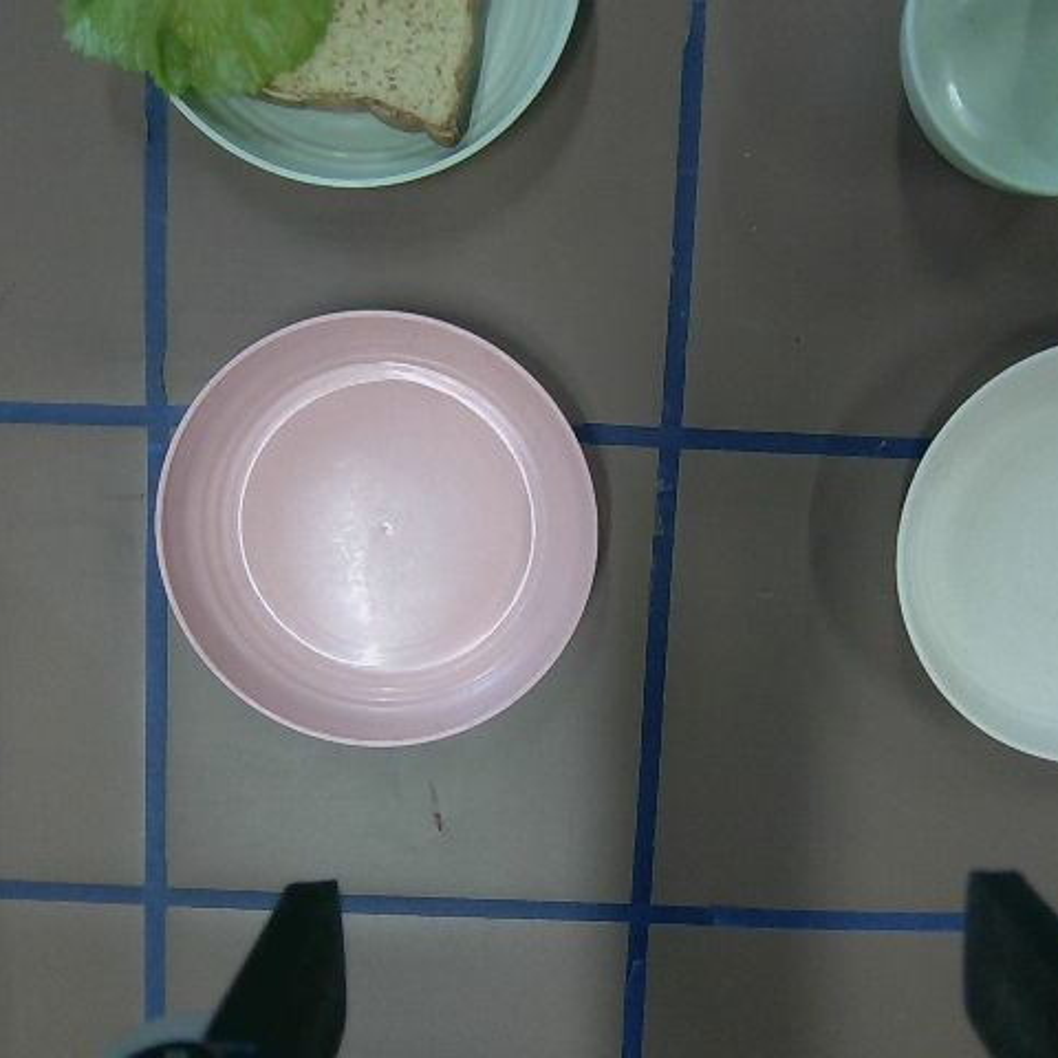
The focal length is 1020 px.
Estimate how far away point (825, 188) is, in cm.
47.8
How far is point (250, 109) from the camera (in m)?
0.460
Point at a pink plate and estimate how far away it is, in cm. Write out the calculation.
Pixel: (378, 505)
Endpoints: (157, 527), (596, 527)
Size in pixels = 596 - 157 = 439 px
True size ~ 20.4 cm
Depth = focal length * true size / size in pixels = 1020 * 20.4 / 439 = 47.4 cm
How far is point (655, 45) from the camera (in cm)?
46.9
